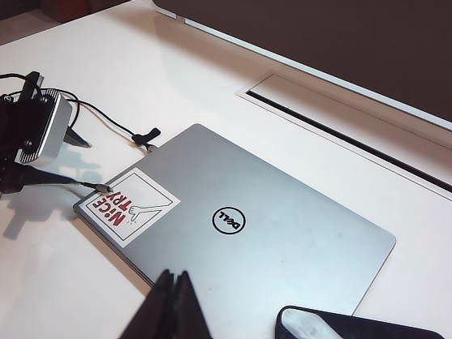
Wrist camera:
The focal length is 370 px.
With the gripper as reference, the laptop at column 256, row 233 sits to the right.
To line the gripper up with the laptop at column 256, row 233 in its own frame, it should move 5.6 cm right and 23.6 cm down.
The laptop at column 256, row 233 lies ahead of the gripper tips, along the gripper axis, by 25.3 cm.
